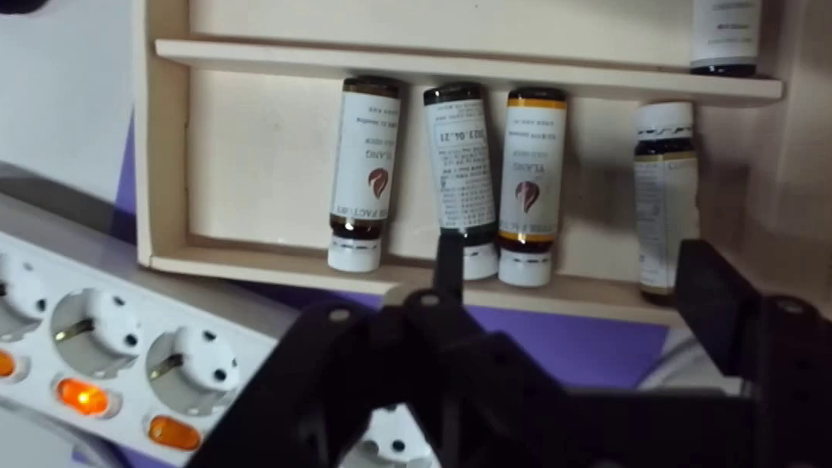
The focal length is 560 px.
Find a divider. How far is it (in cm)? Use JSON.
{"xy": [469, 70], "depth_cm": 21.6}
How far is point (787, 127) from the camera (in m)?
0.207
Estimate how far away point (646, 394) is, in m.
0.096
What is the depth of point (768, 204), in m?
0.216
